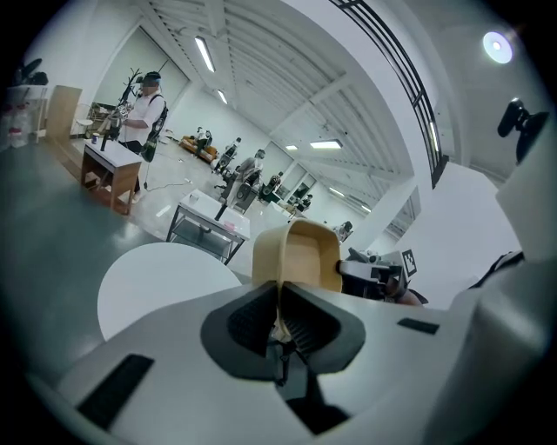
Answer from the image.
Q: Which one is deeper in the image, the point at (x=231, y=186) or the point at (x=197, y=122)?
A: the point at (x=197, y=122)
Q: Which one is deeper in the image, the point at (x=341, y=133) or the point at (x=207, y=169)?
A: the point at (x=207, y=169)
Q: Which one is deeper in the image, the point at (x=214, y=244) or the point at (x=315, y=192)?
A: the point at (x=315, y=192)
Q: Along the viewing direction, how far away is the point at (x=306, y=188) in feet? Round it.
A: 16 feet
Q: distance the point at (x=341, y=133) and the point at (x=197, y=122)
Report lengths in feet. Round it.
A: 17 feet
